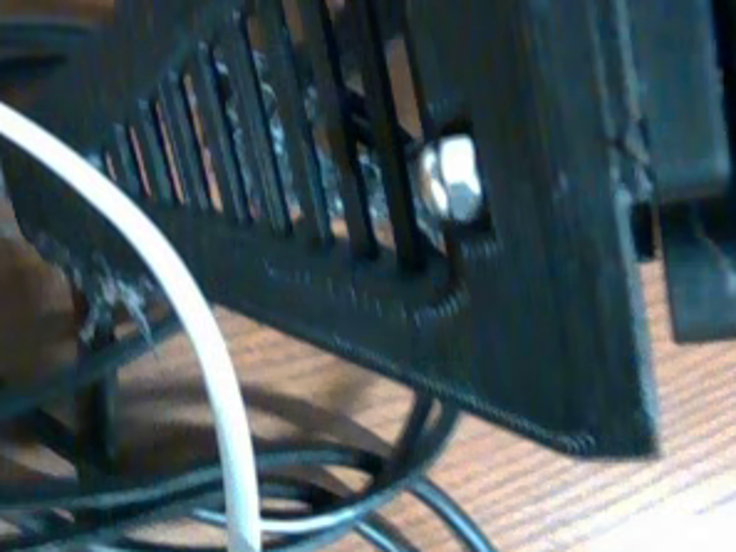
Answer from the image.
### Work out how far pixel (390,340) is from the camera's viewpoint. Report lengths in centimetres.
around 7.7 centimetres

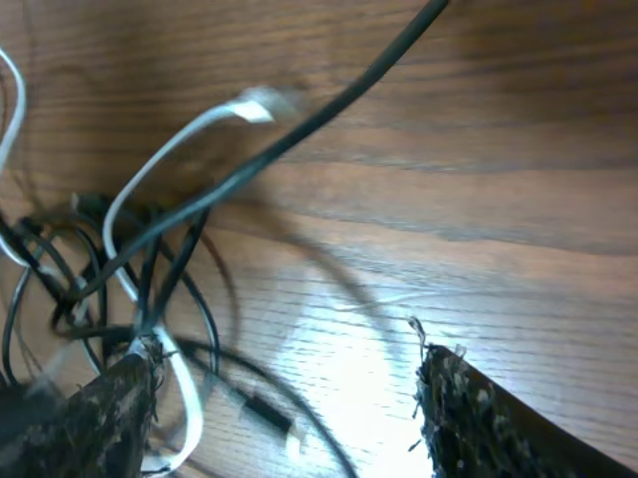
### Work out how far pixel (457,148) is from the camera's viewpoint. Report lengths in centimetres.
around 16.9 centimetres

